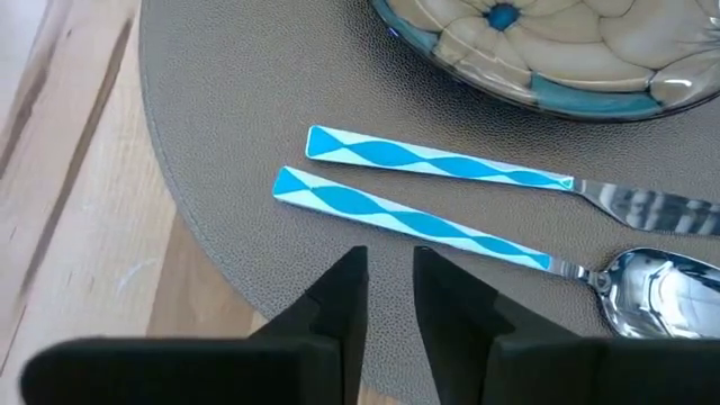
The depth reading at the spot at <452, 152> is 6.7 inches.
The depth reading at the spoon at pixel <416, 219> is 6.4 inches.
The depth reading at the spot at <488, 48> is 6.5 inches.
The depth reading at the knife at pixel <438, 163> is 6.5 inches.
